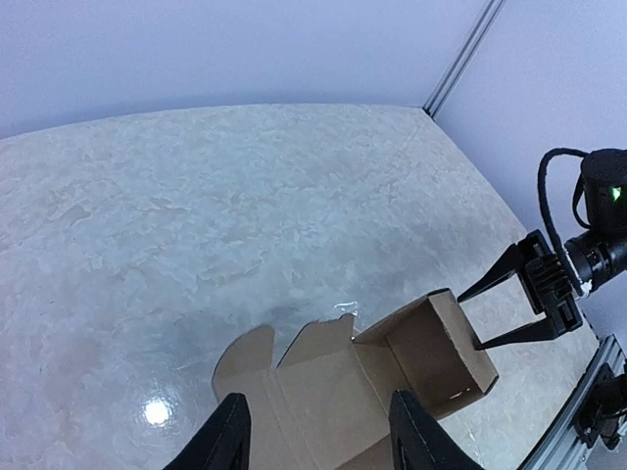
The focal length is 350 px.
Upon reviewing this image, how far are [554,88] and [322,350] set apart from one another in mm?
704

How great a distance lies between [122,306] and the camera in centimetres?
31.2

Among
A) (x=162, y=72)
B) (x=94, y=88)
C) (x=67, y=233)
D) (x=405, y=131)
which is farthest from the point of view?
(x=405, y=131)

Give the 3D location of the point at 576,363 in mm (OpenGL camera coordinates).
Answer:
(464, -227, -460)

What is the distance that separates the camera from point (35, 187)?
1.143ft

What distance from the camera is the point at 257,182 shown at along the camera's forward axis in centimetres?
47.5

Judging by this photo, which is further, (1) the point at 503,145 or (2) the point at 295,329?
(1) the point at 503,145

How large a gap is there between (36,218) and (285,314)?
327 mm

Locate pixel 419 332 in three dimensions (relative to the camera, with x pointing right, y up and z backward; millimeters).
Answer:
(101, -93, -314)

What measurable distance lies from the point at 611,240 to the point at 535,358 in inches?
10.91

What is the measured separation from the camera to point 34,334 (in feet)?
0.841

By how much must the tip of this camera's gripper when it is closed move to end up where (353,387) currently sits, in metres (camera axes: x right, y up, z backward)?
(0.038, -0.101, -0.229)

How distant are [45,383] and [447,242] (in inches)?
22.26

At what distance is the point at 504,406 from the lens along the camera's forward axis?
37.2cm

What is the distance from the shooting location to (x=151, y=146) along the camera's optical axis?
0.454 metres

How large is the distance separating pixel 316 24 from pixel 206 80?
21.4 cm

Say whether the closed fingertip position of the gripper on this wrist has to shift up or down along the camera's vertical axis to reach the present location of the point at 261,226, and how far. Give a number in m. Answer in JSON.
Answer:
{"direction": "up", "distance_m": 0.062}

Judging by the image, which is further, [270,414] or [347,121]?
[347,121]

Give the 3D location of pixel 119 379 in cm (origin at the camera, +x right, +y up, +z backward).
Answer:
(-18.2, -13.4, -26.8)

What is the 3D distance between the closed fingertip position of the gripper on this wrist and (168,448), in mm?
243

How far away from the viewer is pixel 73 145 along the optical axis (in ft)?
1.339

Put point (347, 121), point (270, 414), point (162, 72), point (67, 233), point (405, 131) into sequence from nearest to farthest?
point (270, 414) < point (67, 233) < point (162, 72) < point (347, 121) < point (405, 131)

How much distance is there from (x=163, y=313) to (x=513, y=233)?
24.90 inches

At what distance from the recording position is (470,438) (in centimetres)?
33.4

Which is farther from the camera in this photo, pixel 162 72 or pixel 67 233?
pixel 162 72

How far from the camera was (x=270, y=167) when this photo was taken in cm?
50.1

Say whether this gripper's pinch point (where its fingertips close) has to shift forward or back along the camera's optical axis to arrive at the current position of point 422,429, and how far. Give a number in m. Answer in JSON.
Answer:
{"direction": "back", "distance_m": 0.025}
